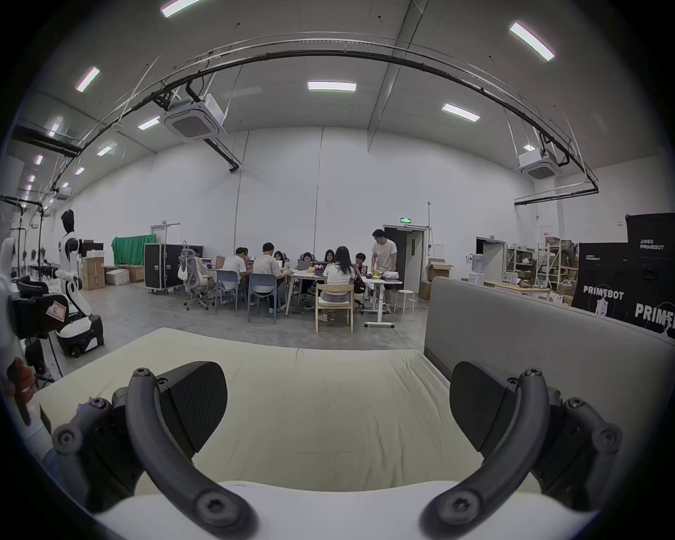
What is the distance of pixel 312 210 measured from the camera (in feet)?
18.78

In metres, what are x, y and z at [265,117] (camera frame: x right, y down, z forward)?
(-2.234, -4.761, 4.807)

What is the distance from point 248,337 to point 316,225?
4.08 metres

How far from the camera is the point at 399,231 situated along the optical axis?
6.41 metres

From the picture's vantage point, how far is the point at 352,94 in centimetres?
392.5

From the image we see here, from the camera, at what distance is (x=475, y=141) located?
4.96 meters

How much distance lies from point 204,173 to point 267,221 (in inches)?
122.35

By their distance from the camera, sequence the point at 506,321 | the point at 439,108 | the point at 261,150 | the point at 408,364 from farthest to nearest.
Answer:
the point at 261,150 → the point at 439,108 → the point at 408,364 → the point at 506,321

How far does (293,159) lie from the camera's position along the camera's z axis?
219.00 inches

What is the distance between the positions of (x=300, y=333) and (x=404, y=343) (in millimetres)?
1433

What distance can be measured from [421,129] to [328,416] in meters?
7.32

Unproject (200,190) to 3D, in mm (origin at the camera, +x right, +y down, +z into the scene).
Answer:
(-4640, -2724, 5428)

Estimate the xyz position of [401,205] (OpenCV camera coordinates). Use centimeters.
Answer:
(201.3, -202.3, 585.2)

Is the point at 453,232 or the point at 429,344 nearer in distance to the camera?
the point at 429,344

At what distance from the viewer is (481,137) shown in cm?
456.8

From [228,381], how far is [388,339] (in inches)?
88.64

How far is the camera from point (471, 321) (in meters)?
0.74

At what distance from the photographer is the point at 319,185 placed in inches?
223.59

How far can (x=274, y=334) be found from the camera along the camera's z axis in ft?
8.46

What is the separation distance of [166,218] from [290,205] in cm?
481.0

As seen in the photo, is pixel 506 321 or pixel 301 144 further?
pixel 301 144

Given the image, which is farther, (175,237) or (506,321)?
(175,237)

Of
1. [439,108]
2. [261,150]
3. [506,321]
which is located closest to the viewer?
[506,321]
